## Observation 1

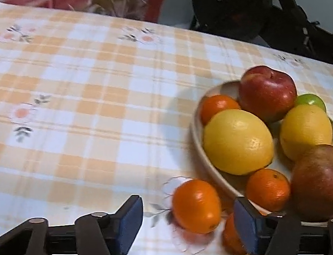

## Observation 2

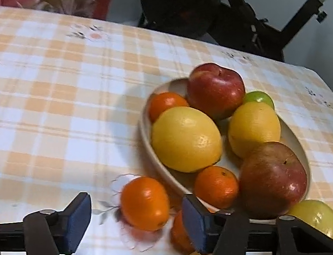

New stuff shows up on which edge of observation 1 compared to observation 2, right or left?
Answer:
Left.
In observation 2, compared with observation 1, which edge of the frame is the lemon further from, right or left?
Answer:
Right.
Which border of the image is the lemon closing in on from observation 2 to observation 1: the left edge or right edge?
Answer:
Right edge.
